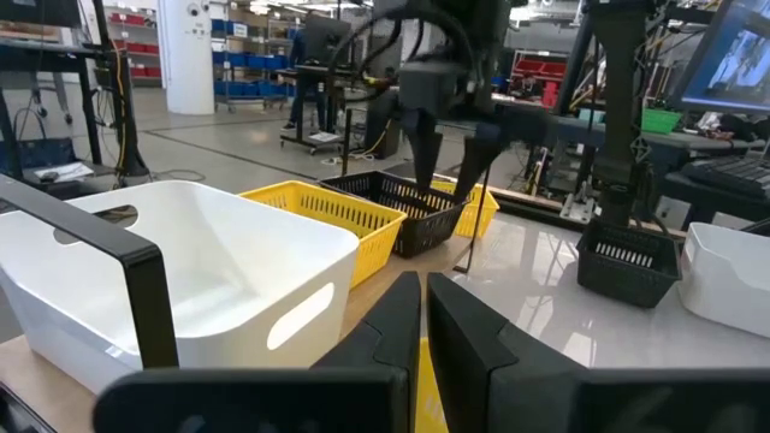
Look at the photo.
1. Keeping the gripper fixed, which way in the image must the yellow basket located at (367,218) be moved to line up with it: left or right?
Right
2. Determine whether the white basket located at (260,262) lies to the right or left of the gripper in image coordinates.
Left
